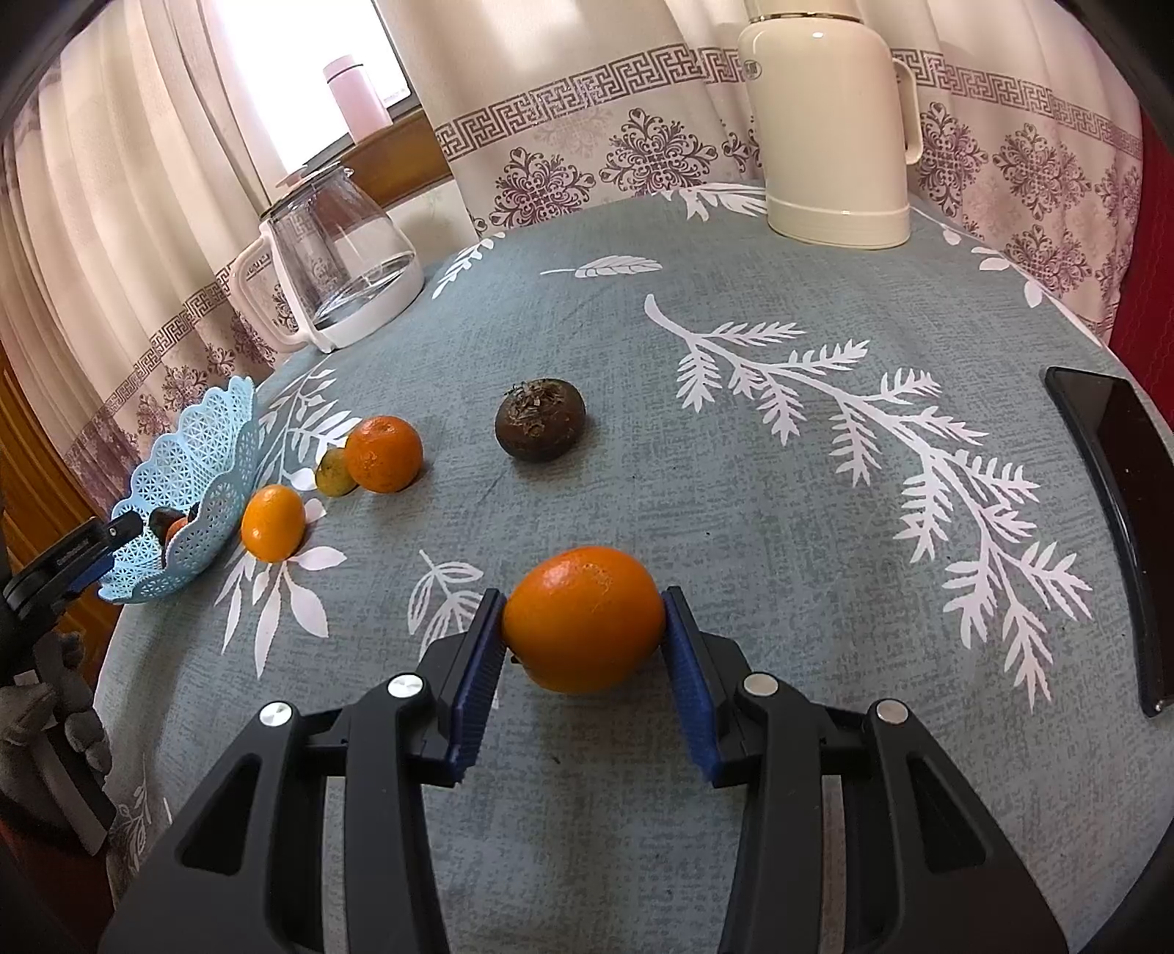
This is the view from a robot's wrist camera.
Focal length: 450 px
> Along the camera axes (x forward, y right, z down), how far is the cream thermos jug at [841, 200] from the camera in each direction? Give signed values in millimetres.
(235, 184, -202)
